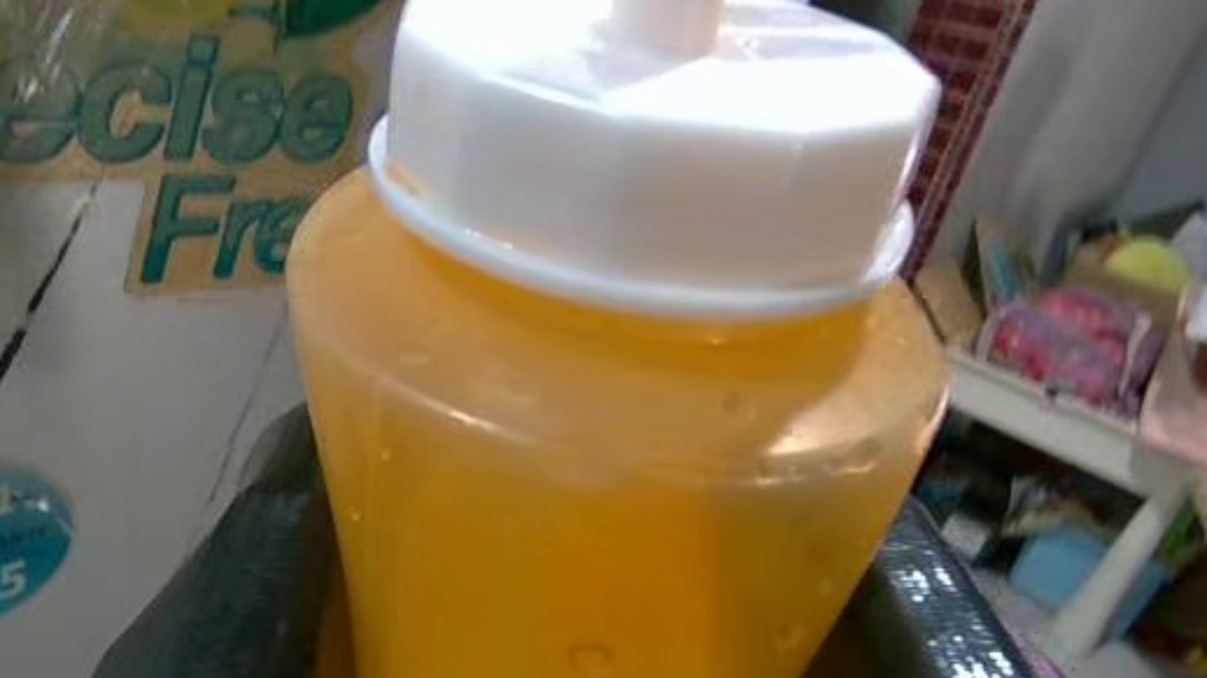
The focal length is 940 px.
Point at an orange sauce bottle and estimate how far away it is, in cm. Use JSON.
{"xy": [604, 551], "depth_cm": 5.6}
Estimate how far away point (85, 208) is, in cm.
29.0
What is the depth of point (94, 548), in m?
0.345
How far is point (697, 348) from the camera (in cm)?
5.6
